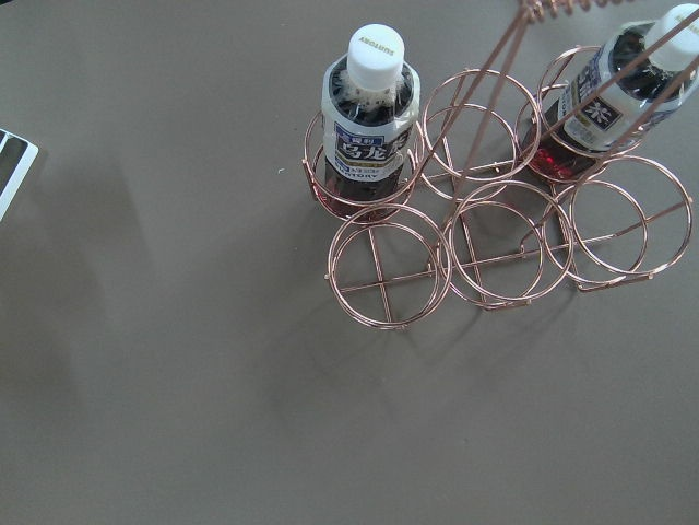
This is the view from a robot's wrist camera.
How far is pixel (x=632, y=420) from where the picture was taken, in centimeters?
It's 44.1 cm away.

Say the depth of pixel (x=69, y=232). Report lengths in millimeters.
473 mm, roughly.

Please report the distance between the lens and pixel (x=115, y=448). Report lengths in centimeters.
Its depth is about 44.1 cm.

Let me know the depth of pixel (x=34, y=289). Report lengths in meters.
About 0.465 m.

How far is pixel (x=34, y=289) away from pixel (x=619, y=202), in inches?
About 21.6 in, straight-line.

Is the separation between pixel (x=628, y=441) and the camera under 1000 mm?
Yes

